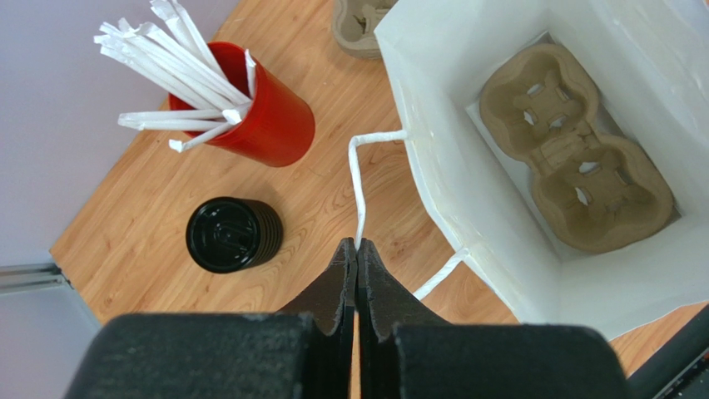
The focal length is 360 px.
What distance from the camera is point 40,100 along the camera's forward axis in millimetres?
436

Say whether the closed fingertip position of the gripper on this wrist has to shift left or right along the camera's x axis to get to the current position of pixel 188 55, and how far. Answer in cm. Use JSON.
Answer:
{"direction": "left", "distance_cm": 16.9}

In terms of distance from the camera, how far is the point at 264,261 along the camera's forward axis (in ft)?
1.539

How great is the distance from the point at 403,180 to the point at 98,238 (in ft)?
1.638

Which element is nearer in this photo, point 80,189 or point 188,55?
point 188,55

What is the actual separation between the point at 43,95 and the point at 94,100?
5.6 cm

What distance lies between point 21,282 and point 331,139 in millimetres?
557

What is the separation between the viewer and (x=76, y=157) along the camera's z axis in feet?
1.711

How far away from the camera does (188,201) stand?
0.538 meters

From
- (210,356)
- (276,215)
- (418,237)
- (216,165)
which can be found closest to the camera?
(210,356)

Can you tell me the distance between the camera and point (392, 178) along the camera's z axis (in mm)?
463

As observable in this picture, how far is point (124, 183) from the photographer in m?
0.571

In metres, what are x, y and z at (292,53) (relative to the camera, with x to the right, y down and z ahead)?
(-0.098, -0.215, 0.514)

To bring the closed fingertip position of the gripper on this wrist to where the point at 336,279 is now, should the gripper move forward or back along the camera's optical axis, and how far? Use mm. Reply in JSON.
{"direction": "back", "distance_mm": 53}

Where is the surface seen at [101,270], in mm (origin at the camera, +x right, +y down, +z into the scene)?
(-414, 108, 569)

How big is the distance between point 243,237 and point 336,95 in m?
0.226

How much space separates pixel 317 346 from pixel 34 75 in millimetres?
556

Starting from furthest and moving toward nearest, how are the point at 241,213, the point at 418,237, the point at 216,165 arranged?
the point at 216,165, the point at 418,237, the point at 241,213

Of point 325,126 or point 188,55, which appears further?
point 325,126

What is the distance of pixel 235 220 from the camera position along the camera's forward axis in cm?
42.5

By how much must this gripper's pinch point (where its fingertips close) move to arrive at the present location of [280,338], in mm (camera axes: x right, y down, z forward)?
(-6, -6, -118)

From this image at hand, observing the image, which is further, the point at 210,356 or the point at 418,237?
the point at 418,237

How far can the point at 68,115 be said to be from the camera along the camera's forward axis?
1.550 feet

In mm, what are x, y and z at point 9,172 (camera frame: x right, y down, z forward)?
(-463, -40, 469)

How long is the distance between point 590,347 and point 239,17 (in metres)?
0.624

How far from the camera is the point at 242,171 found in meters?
0.518

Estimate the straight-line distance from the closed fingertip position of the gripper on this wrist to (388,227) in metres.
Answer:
0.312
